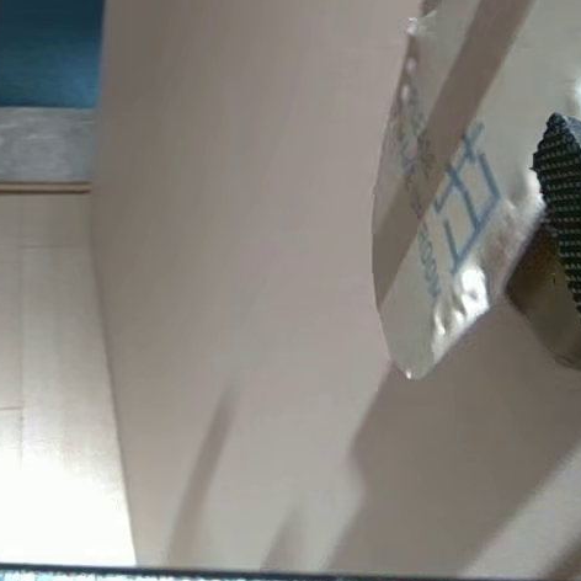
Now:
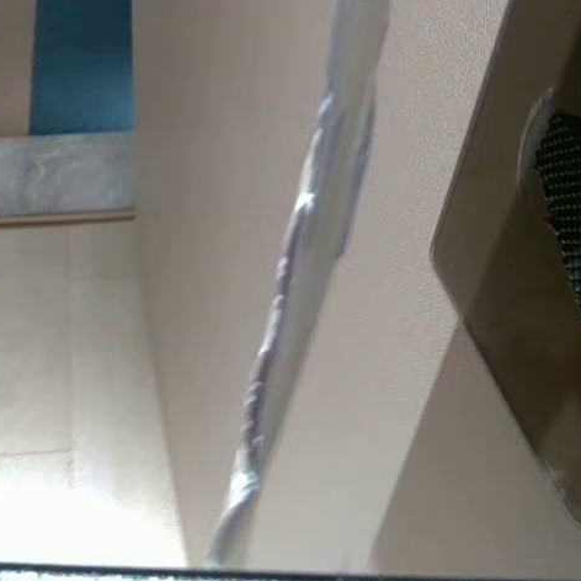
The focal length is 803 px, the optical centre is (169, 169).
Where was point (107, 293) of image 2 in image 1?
[60, 262]
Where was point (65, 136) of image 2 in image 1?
[23, 108]
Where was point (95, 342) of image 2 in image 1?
[47, 307]
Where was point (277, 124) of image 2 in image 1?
[279, 101]
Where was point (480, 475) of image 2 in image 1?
[454, 365]
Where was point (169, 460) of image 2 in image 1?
[115, 420]
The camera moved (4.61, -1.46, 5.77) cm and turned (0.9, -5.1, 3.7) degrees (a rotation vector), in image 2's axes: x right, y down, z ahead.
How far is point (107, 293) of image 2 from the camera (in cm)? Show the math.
In image 1: (60, 262)
Lens distortion: small
With the camera's turn undone = (60, 262) rotated by (-0.9, 5.1, -3.7) degrees = (138, 279)
Shift in x = 138 − 107 = 31 px
Pixels from centre = 138 − 169 = -31 px
Depth = (focal length × move right − pixels from centre × move ahead) ÷ shift = (803 × 4.61 − (-31) × 5.77) ÷ 31 = (3701.83 − (-178.87)) ÷ 31 = 3880.7 ÷ 31 = 125.2 cm
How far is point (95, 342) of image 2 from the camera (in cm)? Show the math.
In image 1: (47, 307)
Lens distortion: small
With the camera's turn undone = (47, 307) rotated by (-0.9, 5.1, -3.7) degrees = (129, 324)
Shift in x = 129 − 95 = 34 px
Pixels from centre = 129 − 169 = -40 px
Depth = (focal length × move right − pixels from centre × move ahead) ÷ shift = (803 × 4.61 − (-40) × 5.77) ÷ 34 = (3701.83 − (-230.8)) ÷ 34 = 3932.63 ÷ 34 = 115.7 cm
